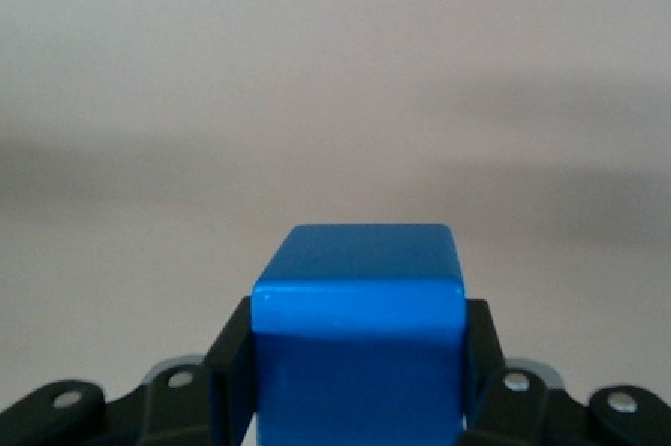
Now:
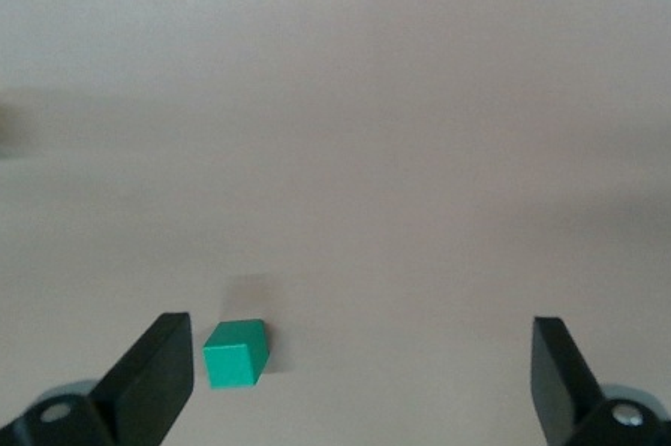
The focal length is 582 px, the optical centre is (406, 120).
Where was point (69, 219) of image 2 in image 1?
[68, 322]
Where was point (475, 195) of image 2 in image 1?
[619, 365]
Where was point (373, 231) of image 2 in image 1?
hidden
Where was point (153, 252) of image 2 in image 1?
hidden
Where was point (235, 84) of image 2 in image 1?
[332, 185]
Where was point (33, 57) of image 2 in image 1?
[48, 104]
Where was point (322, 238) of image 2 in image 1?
hidden
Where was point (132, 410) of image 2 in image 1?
on the gripper
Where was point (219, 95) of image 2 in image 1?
[306, 195]
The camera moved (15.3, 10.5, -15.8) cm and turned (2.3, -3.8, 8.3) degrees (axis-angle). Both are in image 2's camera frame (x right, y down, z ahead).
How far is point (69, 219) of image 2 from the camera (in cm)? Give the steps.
Match in image 1: (68, 322)
Lens distortion: small
Corrected for the turn = (68, 322) rotated by (-2.3, 3.8, -8.3) degrees = (146, 385)
Disparity in y = 385 - 219 = 166 px
Pixels from centre = 385 - 120 = 265 px
Depth = (focal length * move down - pixels from centre * move ahead) / disparity = (582 * 10.5 - 265 * (-15.8)) / 166 = (6111 - (-4187)) / 166 = 10298 / 166 = 62.0 cm
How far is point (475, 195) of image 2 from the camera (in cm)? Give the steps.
Match in image 1: (619, 365)
Lens distortion: small
Corrected for the turn = (619, 365) rotated by (-2.3, 3.8, -8.3) degrees = (705, 363)
Disparity in x = 705 - 475 = 230 px
Pixels from centre = 705 - 406 = 299 px
Depth = (focal length * move right - pixels from centre * move ahead) / disparity = (582 * 15.3 - 299 * (-15.8)) / 230 = (8904.6 - (-4724.2)) / 230 = 13628.8 / 230 = 59.3 cm
